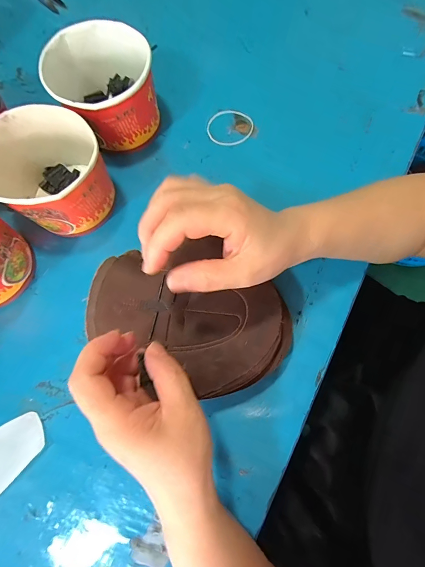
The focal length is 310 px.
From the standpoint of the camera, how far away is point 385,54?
44.9cm

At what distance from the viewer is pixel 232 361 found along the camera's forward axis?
27.6 centimetres

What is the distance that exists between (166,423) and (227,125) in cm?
38.5

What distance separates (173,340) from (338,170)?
11.76 inches

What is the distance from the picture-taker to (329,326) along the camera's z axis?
32.7cm

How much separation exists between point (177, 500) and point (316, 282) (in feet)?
0.818

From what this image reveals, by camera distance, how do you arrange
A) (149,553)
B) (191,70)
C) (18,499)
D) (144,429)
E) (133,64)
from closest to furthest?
1. (144,429)
2. (149,553)
3. (18,499)
4. (133,64)
5. (191,70)

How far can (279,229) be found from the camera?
0.235 meters

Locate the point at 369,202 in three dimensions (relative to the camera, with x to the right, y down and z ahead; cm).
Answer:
(15.2, -7.5, 28.7)

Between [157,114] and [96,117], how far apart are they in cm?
8.4

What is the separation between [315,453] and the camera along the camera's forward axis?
391 mm

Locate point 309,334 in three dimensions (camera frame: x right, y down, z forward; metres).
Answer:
(0.109, 0.058, 0.328)

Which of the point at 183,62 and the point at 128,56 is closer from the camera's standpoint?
the point at 128,56

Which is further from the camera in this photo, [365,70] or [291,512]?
[365,70]

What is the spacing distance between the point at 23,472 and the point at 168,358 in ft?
0.700

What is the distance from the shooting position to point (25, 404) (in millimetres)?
339

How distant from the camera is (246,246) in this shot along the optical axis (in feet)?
0.738

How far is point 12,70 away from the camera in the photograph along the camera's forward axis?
50.8 cm

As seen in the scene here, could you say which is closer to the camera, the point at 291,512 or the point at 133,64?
the point at 291,512

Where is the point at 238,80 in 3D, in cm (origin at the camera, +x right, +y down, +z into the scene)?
(4.3, -27.3, 45.3)

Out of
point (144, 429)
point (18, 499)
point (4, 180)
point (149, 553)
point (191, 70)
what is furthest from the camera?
point (191, 70)

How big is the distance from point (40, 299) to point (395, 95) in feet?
1.720

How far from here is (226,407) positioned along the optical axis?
31.1cm
